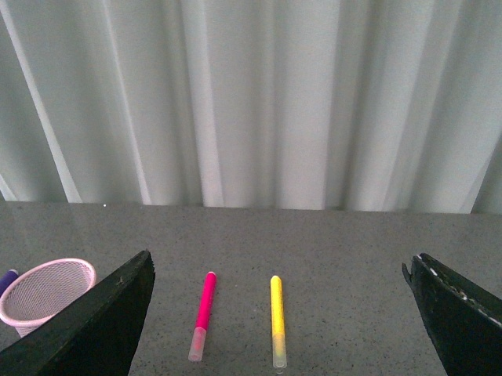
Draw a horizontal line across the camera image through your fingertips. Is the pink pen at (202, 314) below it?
Yes.

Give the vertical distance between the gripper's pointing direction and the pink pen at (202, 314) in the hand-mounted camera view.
Down: 10.8 in.

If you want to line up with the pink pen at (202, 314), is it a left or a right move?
Left.

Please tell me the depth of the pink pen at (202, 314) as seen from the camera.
16.1 in.

